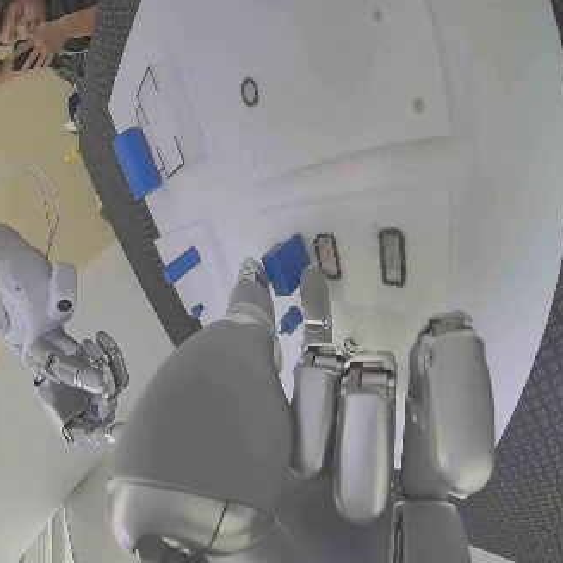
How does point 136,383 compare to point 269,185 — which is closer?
point 269,185

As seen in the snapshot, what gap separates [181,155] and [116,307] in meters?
1.467

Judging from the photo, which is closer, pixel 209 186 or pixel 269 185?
pixel 269 185

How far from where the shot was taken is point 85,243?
1.262 m

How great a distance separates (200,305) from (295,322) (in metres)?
0.153

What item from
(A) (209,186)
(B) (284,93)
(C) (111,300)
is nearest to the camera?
(B) (284,93)

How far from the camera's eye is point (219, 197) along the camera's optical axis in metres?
0.178

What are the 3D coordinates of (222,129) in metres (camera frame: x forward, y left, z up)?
(0.142, 0.037, 0.081)

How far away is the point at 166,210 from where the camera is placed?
0.257 metres

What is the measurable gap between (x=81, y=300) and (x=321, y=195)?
5.128 feet

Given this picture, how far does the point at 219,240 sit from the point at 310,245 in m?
0.103

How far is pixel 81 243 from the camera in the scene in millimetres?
1254

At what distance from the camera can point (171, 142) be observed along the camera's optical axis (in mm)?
157

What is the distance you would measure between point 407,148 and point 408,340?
79 mm

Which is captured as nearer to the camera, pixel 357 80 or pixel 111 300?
pixel 357 80

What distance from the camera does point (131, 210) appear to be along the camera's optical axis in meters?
0.361

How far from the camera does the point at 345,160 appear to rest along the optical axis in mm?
104

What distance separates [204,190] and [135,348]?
1.488 meters

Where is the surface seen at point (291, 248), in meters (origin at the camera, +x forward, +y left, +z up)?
(0.134, -0.006, 0.015)

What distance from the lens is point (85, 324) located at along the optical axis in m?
1.098

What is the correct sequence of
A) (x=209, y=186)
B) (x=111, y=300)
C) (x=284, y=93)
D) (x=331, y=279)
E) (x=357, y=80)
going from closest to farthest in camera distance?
(x=357, y=80) < (x=284, y=93) < (x=331, y=279) < (x=209, y=186) < (x=111, y=300)

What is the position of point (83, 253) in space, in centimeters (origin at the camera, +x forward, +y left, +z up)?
(125.2, 133.3, 20.9)

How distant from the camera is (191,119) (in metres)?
0.153
